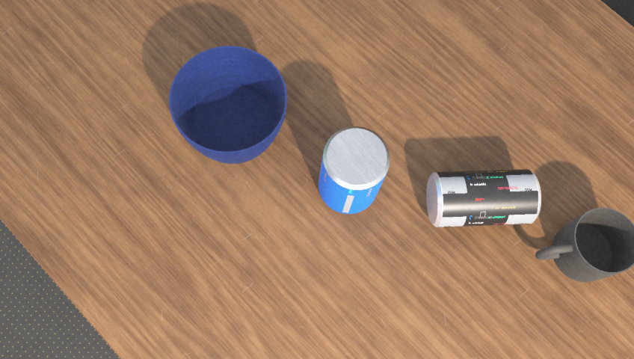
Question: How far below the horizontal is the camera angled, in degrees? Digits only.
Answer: 72

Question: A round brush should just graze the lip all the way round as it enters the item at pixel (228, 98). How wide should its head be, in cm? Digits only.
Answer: 13.2

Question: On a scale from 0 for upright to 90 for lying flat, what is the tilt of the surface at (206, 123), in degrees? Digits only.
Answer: 90

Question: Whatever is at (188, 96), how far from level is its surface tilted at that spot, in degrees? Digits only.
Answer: 77

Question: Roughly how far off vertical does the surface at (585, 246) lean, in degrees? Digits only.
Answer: 90

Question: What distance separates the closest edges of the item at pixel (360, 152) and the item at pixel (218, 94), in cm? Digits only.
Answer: 6.1

